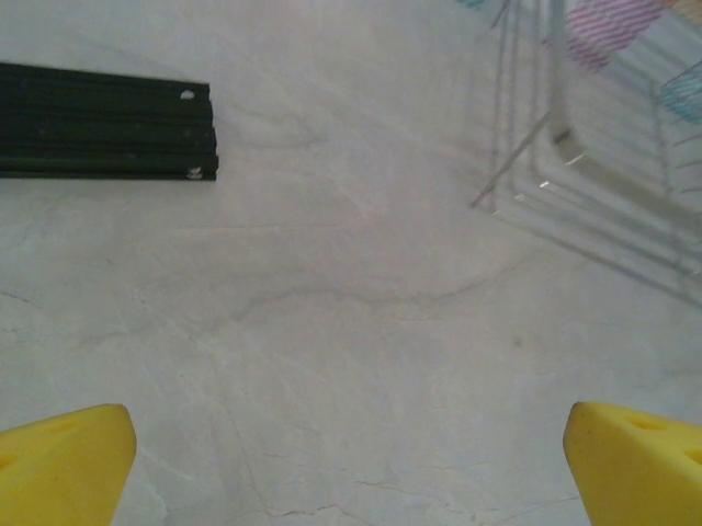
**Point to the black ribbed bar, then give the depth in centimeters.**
[104, 121], 23.3 cm

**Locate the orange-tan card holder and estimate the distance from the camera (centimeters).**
I can't find the orange-tan card holder in this picture.

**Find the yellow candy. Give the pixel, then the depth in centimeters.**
I can't spot any yellow candy.

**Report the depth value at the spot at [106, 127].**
roughly 23.3 cm

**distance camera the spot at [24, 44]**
roughly 25.3 cm

